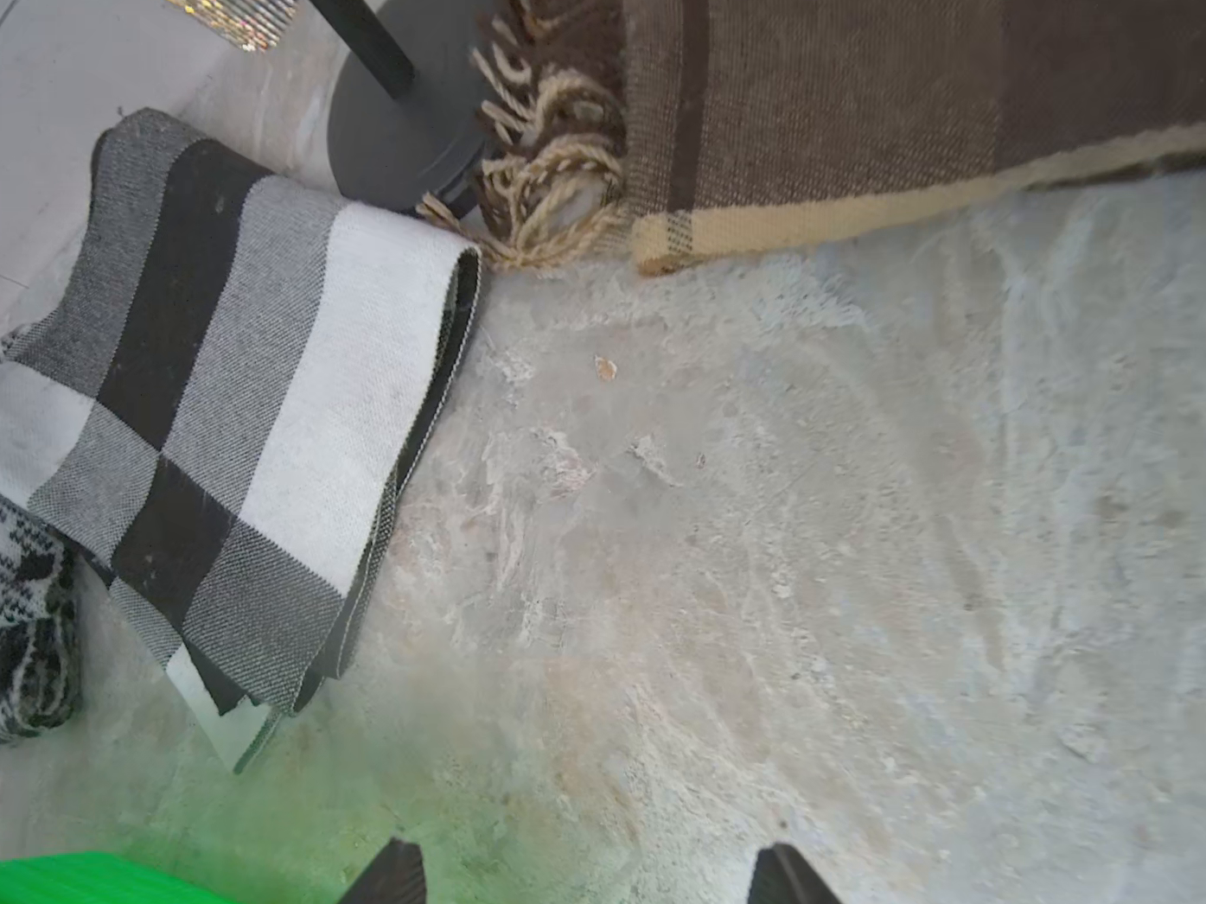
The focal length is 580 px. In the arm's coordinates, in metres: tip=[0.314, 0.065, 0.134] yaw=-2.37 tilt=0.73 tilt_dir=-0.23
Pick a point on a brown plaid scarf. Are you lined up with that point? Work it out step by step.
Brown plaid scarf: pixel (948, 76)
Going straight down, the gripper lands at: (749, 718)
Error right in the image ≈ 0.069 m
Error up in the image ≈ 0.184 m
Image right, in the arm's axes = (cos(yaw), sin(yaw)) = (cos(-2.37), sin(-2.37)) = (-0.717, -0.697)
Image up, in the arm's axes = (-sin(yaw), cos(yaw)) = (0.697, -0.717)
Move = error right · image right + error up · image up = 0.069 · (-0.717, -0.697) + 0.184 · (0.697, -0.717) = (0.079, -0.180) m
New position = tip + move = (0.314, 0.065) + (0.079, -0.180) = (0.393, -0.115) m
Length of the move = √(0.079² + (-0.180)²) = 0.197 m
Lined up (within 0.02 m)? 0.197 ≥ 0.02, so no
